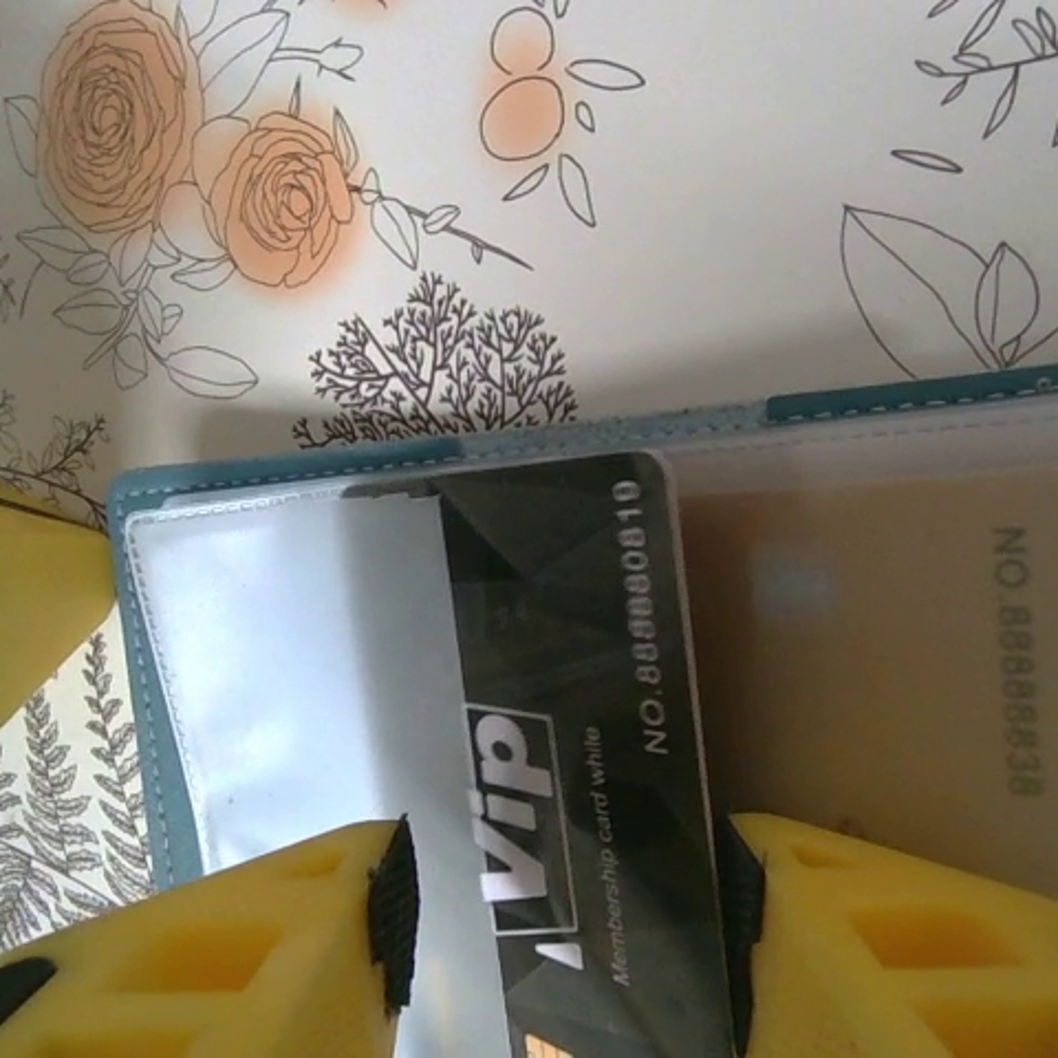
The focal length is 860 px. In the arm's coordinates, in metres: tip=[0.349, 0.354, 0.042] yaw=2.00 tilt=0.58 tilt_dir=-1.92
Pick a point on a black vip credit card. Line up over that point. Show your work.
Black vip credit card: pixel (589, 814)
Spot straight below the gripper: (567, 854)
Gap right in the picture ≈ 0.003 m
Gap up in the picture ≈ 0.005 m
Picture right, in the arm's axes = (cos(yaw), sin(yaw)) = (cos(2.00), sin(2.00)) = (-0.416, 0.909)
Picture up, in the arm's axes = (-sin(yaw), cos(yaw)) = (-0.909, -0.416)
Move = gap right · picture right + gap up · picture up = 0.003 · (-0.416, 0.909) + 0.005 · (-0.909, -0.416) = (-0.006, 0.001) m
Goal = tip + move = (0.349, 0.354) + (-0.006, 0.001) = (0.343, 0.355) m
Distance to move = √((-0.006)² + 0.001²) = 0.006 m
Already lined up (within 0.02 m)? 0.006 < 0.02, so yes
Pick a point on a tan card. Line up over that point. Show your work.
Tan card: pixel (898, 633)
Spot straight below the gripper: (567, 854)
Gap right in the picture ≈ 0.034 m
Gap up in the picture ≈ 0.025 m
Picture right, in the arm's axes = (cos(yaw), sin(yaw)) = (cos(2.00), sin(2.00)) = (-0.416, 0.909)
Picture up, in the arm's axes = (-sin(yaw), cos(yaw)) = (-0.909, -0.416)
Move = gap right · picture right + gap up · picture up = 0.034 · (-0.416, 0.909) + 0.025 · (-0.909, -0.416) = (-0.037, 0.021) m
Goal = tip + move = (0.349, 0.354) + (-0.037, 0.021) = (0.312, 0.375) m
Distance to move = √((-0.037)² + 0.021²) = 0.043 m
Already lined up (within 0.02 m)? 0.043 ≥ 0.02, so no
